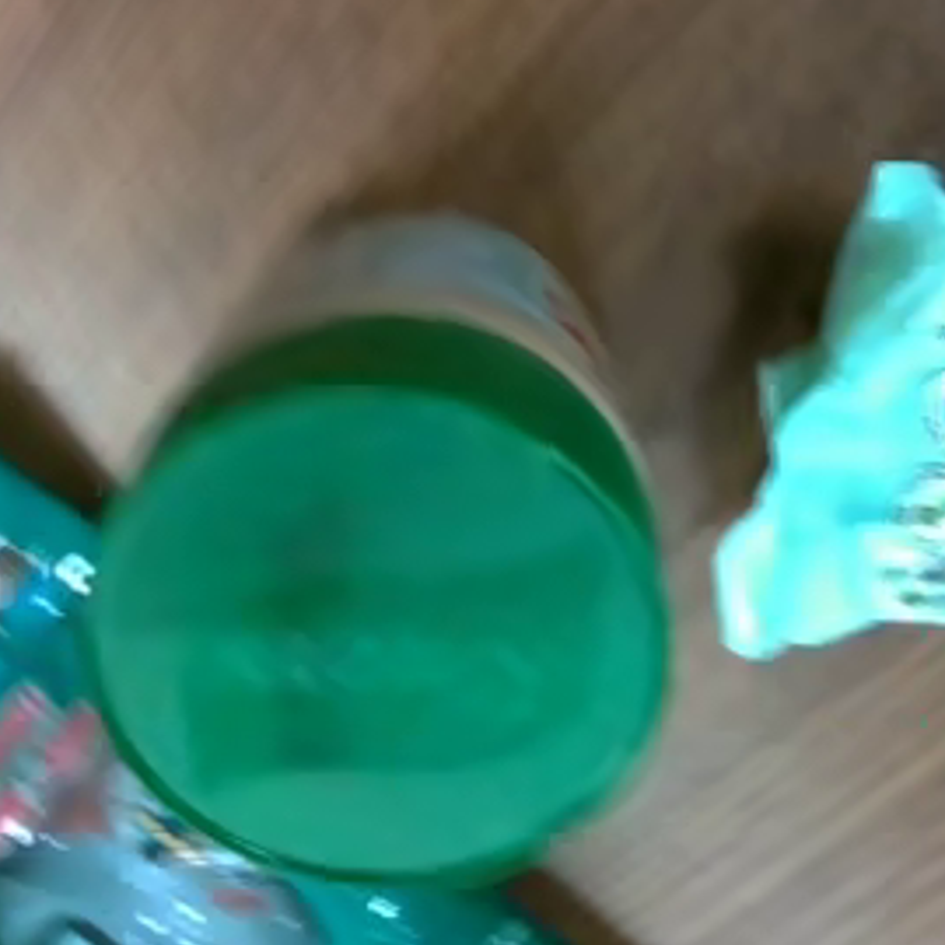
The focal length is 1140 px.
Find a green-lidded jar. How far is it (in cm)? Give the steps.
Pixel: (379, 617)
Endpoints: (184, 405), (643, 743)
Apparent size = √((643 − 184)² + (743 − 405)²) = 570 px
Real size ≈ 6.4 cm
Depth = focal length × real size ÷ apparent size = 1140 × 6.4 ÷ 570 = 12.8 cm
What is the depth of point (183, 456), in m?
0.118
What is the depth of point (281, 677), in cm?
12.6
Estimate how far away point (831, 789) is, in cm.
23.7
